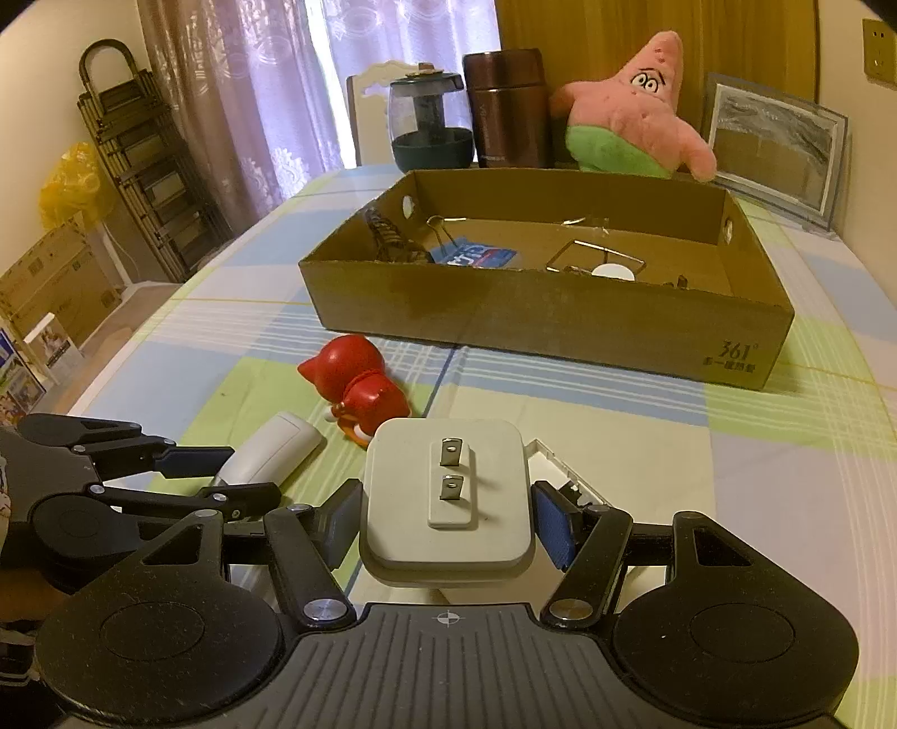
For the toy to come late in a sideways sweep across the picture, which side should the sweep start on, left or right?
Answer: left
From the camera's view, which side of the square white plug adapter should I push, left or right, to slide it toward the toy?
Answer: left
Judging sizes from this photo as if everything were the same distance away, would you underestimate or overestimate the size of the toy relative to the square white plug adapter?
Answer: underestimate
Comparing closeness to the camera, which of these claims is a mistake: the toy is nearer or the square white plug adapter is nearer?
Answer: the toy is nearer
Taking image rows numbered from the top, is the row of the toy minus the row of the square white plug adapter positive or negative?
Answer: negative
